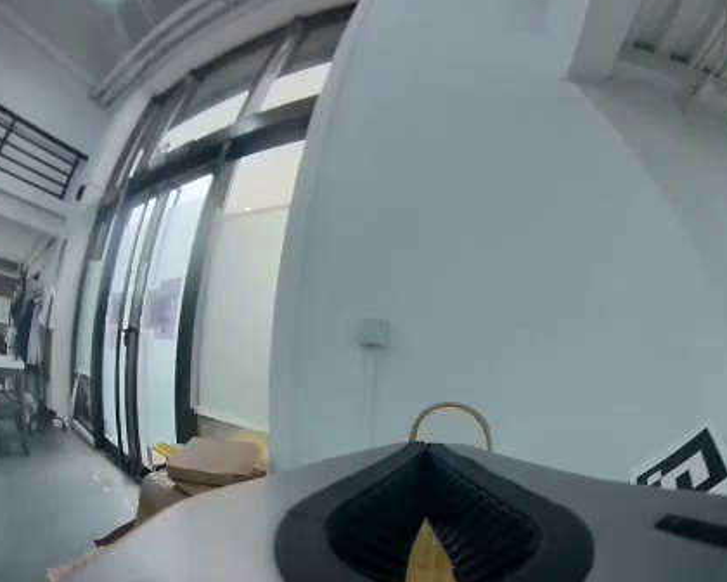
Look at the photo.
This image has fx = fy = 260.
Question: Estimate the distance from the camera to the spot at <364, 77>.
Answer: The camera is separated from the spot at <364, 77> by 1.160 meters.

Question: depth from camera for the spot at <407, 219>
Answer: The spot at <407, 219> sits 0.874 meters from the camera.

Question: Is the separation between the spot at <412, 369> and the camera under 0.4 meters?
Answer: No

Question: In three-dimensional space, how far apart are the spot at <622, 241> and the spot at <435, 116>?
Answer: The distance of the spot at <622, 241> from the spot at <435, 116> is about 0.860 meters.

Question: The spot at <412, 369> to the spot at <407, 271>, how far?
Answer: Going straight from the spot at <412, 369> to the spot at <407, 271> covers 0.313 meters.

